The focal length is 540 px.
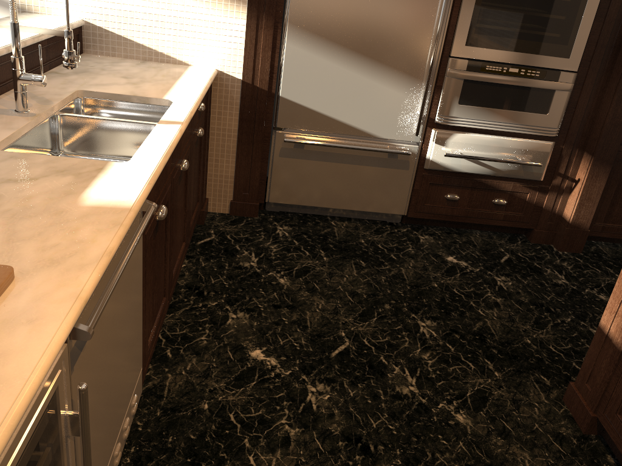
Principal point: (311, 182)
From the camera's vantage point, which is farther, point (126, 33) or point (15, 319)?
point (126, 33)

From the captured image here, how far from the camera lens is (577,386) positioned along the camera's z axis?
2.17 meters

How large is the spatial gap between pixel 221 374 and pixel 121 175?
982 mm

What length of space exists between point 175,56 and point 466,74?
65.0 inches

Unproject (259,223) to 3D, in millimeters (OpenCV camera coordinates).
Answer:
(-322, 256, 3329)

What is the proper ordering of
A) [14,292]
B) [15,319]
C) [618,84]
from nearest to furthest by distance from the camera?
[15,319] → [14,292] → [618,84]

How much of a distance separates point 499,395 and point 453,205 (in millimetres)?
1436

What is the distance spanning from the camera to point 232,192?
132 inches

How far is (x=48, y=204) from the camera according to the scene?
137 cm

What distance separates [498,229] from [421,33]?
4.83 feet

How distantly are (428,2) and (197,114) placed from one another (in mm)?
1395

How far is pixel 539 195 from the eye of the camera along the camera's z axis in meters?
3.44

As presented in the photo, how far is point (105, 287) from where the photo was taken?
1.22m

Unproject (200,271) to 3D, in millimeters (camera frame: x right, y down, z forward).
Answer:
(-573, 461, 2771)

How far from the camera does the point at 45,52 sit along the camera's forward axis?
8.23ft

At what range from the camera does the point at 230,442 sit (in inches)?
72.8

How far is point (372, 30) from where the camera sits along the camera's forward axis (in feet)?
9.78

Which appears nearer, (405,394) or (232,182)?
(405,394)

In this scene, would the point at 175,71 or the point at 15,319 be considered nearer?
the point at 15,319

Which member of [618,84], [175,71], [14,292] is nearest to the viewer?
[14,292]

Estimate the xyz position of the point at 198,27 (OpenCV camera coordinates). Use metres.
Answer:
(-0.61, -0.85, 2.94)

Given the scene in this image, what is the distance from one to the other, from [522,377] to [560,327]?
0.52 m

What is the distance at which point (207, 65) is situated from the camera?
3.02m
